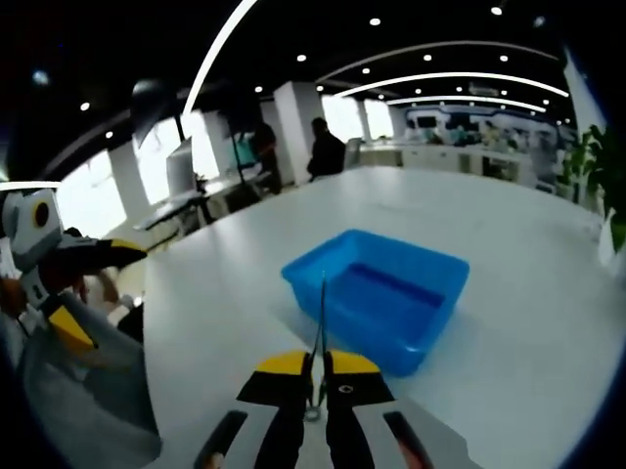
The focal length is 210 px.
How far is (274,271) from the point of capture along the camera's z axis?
1.090ft

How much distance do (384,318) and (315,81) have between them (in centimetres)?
454.6

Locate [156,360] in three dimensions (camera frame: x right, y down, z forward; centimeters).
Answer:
(-21.5, 14.8, 18.6)

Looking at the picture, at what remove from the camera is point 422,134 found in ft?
13.572

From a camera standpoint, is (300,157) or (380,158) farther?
(300,157)

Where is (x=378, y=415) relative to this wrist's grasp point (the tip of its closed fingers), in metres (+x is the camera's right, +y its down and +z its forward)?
(0.016, -0.010, -0.078)

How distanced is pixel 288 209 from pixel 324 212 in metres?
0.148

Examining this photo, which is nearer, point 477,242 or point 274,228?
point 477,242

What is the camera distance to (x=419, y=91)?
13.027 ft

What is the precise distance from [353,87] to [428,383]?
5574 mm

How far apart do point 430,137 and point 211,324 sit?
5.632 meters

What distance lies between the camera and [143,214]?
9.304 feet

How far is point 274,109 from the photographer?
148.70 inches

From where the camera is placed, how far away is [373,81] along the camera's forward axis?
3.686 meters

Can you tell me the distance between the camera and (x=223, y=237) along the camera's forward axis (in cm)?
53.8

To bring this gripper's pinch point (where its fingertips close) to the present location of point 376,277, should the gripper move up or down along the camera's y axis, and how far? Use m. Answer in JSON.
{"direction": "up", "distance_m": 0.027}

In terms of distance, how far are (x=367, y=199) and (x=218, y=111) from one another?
5.753 feet

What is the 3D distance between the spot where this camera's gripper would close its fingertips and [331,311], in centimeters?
5.9

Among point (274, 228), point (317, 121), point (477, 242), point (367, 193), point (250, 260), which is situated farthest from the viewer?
point (317, 121)

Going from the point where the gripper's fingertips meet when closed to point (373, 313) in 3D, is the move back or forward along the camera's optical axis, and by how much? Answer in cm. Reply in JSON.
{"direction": "forward", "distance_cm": 8.8}

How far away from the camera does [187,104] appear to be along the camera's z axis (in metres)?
2.398

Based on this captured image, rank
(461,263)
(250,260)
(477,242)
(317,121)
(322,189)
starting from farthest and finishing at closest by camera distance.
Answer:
(317,121) > (322,189) > (250,260) > (477,242) > (461,263)

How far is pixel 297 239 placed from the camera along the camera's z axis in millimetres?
420

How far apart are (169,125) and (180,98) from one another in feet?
1.898

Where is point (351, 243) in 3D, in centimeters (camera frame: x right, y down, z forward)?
(5.0, -0.9, 28.3)

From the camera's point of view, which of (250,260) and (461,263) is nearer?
(461,263)

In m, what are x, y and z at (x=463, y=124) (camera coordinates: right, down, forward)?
(3.580, -3.055, 3.352)
